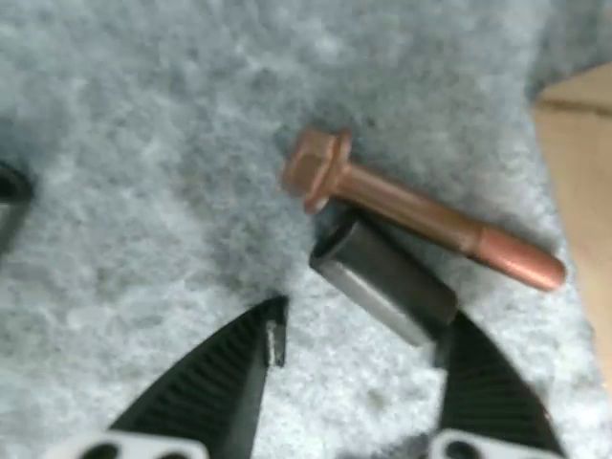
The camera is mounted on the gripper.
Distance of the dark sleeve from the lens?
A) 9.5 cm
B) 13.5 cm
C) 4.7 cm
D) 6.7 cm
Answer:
A) 9.5 cm
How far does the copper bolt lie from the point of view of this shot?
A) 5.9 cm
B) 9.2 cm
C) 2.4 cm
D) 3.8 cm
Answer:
B) 9.2 cm
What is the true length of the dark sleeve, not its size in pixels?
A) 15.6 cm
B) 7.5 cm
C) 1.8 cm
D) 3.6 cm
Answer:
D) 3.6 cm
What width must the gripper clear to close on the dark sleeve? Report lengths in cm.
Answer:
1.6 cm
